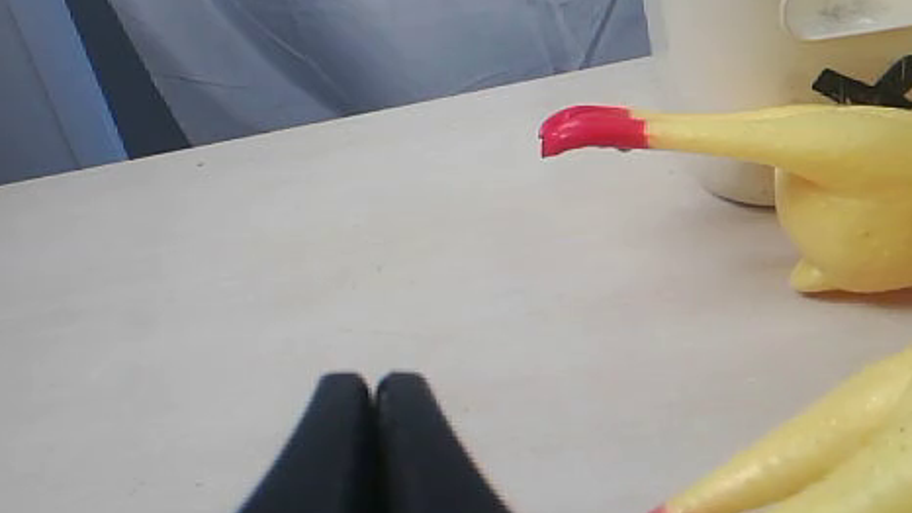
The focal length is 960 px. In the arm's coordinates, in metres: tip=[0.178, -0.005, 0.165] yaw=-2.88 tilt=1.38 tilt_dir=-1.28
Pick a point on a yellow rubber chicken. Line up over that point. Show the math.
Yellow rubber chicken: at (883, 188)
Where the gripper would land: below the picture
Gap right in the picture: about 0.176 m
Gap up in the picture: about 0.236 m
Picture right, in the arm's axes = (cos(yaw), sin(yaw)) = (cos(-2.88), sin(-2.88)) = (-0.966, -0.259)
Picture up, in the arm's axes = (-sin(yaw), cos(yaw)) = (0.259, -0.966)
Move = gap right * picture right + gap up * picture up = 0.176 * (-0.966, -0.259) + 0.236 * (0.259, -0.966) = (-0.109, -0.274) m
Target = tip + move = (0.178, -0.005) + (-0.109, -0.274) = (0.069, -0.279) m
Distance to move = sqrt((-0.109)^2 + (-0.274)^2) = 0.295 m
Lined up before moving (within 0.02 m)? 0.295 >= 0.02, so no
